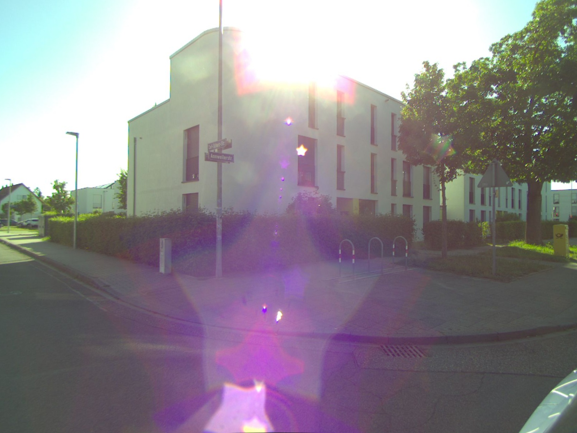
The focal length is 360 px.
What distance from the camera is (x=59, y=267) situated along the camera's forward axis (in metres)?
10.9

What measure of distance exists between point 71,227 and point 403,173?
65.5 ft

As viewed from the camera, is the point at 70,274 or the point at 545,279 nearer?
the point at 545,279

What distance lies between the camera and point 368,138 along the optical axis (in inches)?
830

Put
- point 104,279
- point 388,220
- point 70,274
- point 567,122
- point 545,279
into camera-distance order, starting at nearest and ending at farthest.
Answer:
point 104,279 → point 545,279 → point 70,274 → point 388,220 → point 567,122

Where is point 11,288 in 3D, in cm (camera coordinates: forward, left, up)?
(751, 597, -148)

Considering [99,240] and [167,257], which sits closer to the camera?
[167,257]

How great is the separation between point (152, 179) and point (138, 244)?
7.42 m

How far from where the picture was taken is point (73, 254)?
1360 cm

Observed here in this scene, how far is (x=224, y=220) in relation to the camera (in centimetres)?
957

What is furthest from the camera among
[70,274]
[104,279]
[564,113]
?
[564,113]

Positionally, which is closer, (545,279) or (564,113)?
(545,279)

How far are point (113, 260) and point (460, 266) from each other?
35.0 ft

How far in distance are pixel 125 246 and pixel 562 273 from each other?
1373cm

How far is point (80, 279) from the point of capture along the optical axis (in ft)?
29.5

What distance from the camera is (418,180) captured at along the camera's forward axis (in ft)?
84.4

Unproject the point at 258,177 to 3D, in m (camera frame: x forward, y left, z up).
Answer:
(15.26, 1.29, 1.60)

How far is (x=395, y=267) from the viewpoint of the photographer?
10286mm

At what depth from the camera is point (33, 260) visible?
12872 millimetres

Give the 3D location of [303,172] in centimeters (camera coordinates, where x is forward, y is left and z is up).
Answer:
(1764, -70, 209)

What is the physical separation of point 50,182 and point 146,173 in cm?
2329

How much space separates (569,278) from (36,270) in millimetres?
14663

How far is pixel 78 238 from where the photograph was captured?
57.5 feet
